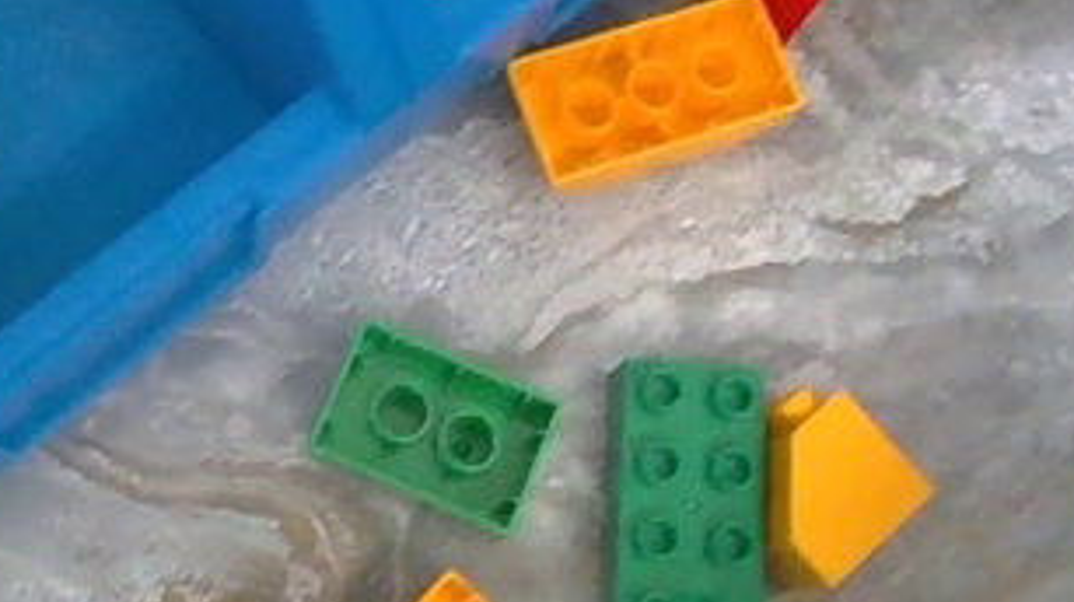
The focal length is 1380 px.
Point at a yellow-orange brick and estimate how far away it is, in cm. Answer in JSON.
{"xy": [631, 99], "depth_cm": 32.1}
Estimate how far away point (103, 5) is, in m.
0.343
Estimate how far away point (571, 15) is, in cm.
32.5
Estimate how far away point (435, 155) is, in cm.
33.9
